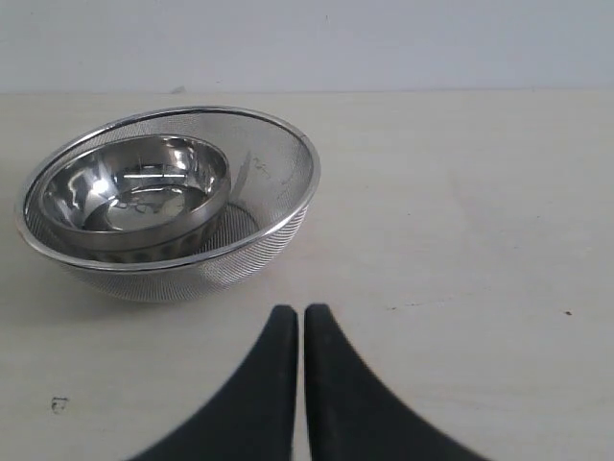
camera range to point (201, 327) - 331 millimeters
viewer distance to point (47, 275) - 380 millimeters
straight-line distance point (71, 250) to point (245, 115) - 195 millimeters
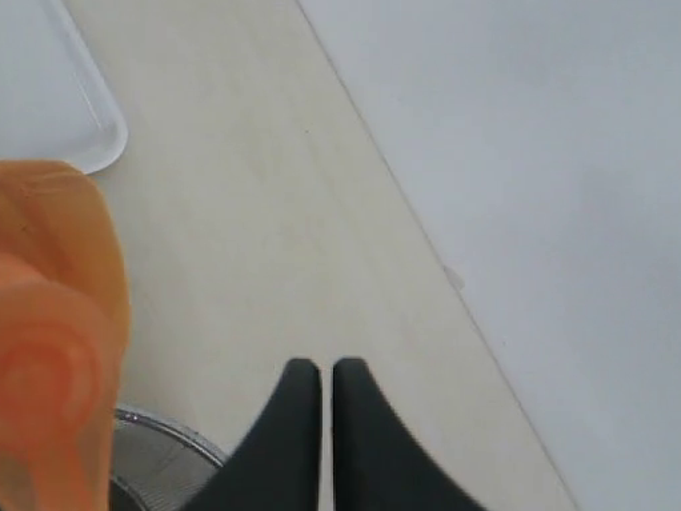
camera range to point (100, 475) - 105 millimeters
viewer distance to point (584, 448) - 447 millimeters
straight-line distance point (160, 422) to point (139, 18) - 316 millimeters
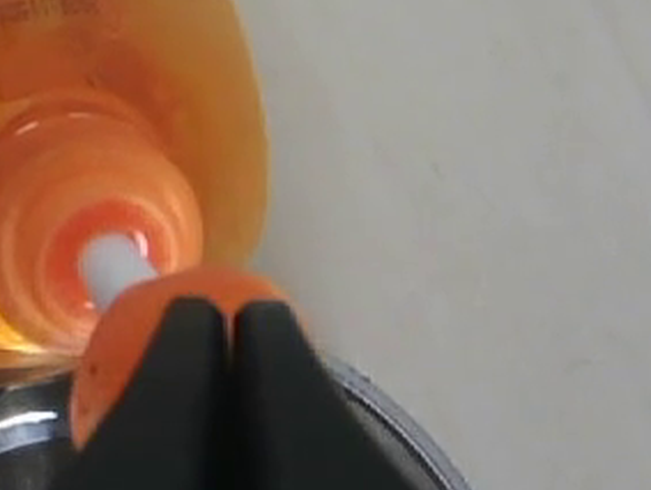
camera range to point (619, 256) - 431 millimeters
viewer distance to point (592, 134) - 440 millimeters
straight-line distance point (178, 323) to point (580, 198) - 340 millimeters
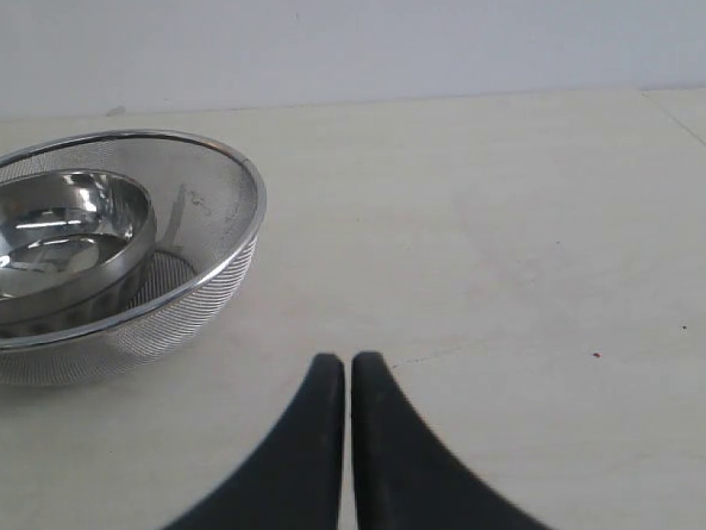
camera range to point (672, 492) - 287 millimeters
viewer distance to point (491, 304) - 395 millimeters
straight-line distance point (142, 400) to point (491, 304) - 225 millimeters
